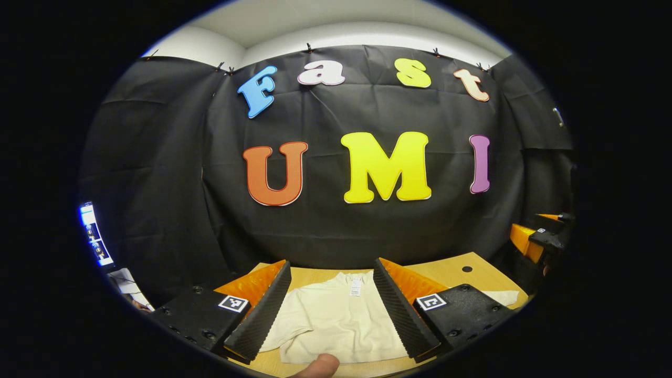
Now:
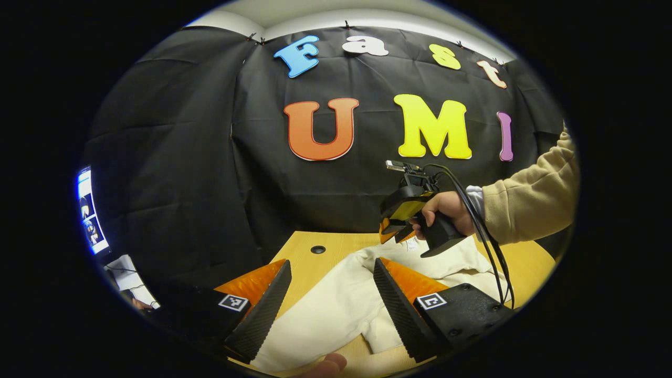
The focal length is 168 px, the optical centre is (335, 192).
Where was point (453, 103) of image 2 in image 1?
[412, 134]
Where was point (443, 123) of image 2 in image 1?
[396, 162]
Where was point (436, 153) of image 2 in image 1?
[386, 197]
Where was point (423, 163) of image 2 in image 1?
[372, 208]
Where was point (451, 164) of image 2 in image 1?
[406, 206]
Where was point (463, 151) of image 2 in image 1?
[420, 191]
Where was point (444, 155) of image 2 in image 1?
[396, 198]
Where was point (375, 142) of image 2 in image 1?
[323, 188]
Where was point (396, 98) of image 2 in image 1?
[343, 140]
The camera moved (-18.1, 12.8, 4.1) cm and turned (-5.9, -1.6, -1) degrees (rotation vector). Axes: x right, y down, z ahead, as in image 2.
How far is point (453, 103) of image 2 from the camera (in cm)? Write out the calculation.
Same point in image 1: (412, 134)
Lens distortion: too large to triangulate
Depth ≈ 47.3 cm
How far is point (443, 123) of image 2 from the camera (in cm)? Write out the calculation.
Same point in image 1: (396, 162)
Lens distortion: too large to triangulate
Depth ≈ 50.1 cm
